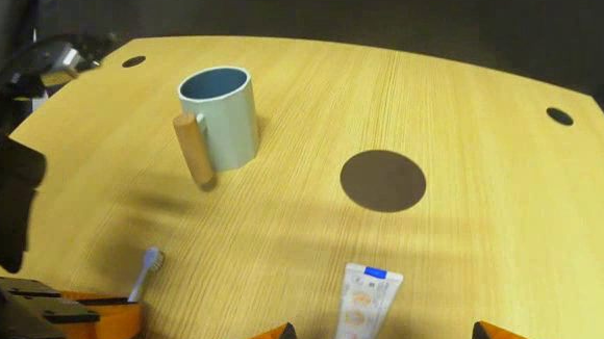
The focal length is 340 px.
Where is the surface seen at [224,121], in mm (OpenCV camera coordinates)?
(-79, -54, 327)

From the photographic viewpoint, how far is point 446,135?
405mm

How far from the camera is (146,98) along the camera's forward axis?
51.6cm

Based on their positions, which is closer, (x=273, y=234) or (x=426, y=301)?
(x=426, y=301)

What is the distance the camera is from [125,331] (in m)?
0.20

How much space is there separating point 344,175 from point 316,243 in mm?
100

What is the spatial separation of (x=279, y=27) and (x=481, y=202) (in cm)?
56.9

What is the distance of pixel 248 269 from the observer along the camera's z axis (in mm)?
274

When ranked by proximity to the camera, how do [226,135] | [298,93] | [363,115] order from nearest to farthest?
[226,135], [363,115], [298,93]

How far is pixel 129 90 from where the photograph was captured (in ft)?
1.79

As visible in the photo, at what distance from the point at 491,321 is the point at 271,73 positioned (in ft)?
1.69

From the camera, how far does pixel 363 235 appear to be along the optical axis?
295 mm

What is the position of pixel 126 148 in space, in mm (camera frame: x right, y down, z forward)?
(-245, -35, 416)

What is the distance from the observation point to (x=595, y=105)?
48.7 cm

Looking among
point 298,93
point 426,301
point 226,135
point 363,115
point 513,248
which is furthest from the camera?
point 298,93

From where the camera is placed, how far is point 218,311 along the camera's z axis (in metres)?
0.24

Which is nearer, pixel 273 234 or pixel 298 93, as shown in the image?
pixel 273 234

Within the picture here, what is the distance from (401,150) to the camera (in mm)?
385

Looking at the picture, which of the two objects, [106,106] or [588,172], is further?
[106,106]

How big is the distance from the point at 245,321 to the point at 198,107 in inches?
8.66

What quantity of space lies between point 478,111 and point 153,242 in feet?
1.57

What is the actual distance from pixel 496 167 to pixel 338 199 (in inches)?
7.94

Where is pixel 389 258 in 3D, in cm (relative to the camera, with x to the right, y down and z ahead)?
(7.5, 8.8, 27.4)
